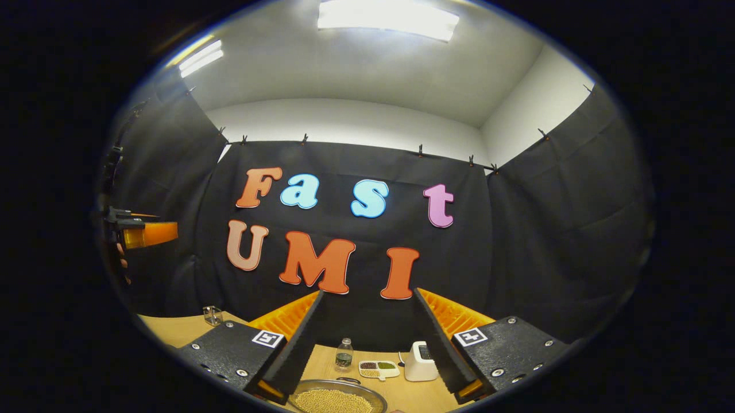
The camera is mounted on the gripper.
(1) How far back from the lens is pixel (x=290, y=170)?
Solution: 90.3 centimetres
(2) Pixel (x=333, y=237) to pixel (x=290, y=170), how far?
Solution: 46.6 centimetres
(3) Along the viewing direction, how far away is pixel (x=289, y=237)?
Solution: 82.3 centimetres
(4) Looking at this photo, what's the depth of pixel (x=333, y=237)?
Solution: 82.0 centimetres
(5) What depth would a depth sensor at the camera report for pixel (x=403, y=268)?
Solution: 78.6 centimetres
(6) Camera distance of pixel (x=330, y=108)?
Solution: 185.9 centimetres
